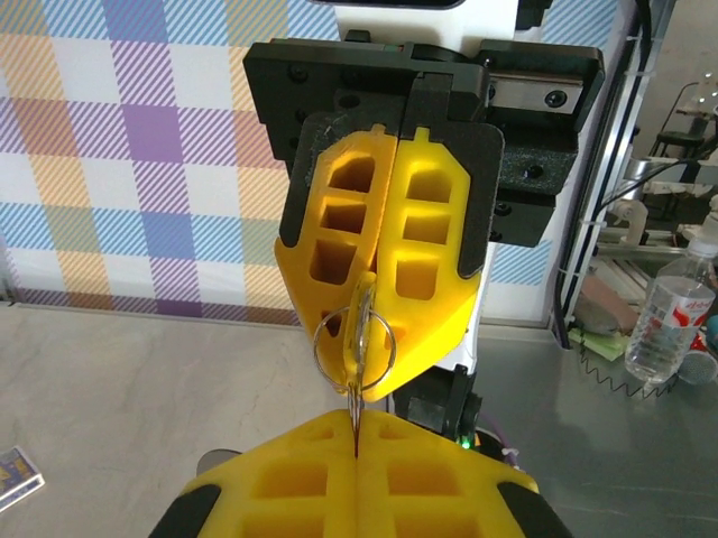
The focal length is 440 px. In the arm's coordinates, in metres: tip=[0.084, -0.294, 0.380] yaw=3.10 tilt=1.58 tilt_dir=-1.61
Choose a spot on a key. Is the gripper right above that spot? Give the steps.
Key: pixel (365, 326)
Where the gripper would land: below the picture
Gap right in the picture: about 0.000 m
Gap up in the picture: about 0.013 m
Picture right, in the arm's axes = (cos(yaw), sin(yaw)) = (cos(3.10), sin(3.10)) = (-0.999, 0.042)
Picture up, in the arm's axes = (-sin(yaw), cos(yaw)) = (-0.042, -0.999)
Move = gap right * picture right + gap up * picture up = 0.000 * (-0.999, 0.042) + 0.013 * (-0.042, -0.999) = (-0.001, -0.013) m
Target = tip + move = (0.084, -0.294) + (-0.001, -0.013) = (0.083, -0.307) m
Distance to move = sqrt((-0.001)^2 + (-0.013)^2) = 0.013 m
Lined up (within 0.02 m)? 0.013 < 0.02, so yes
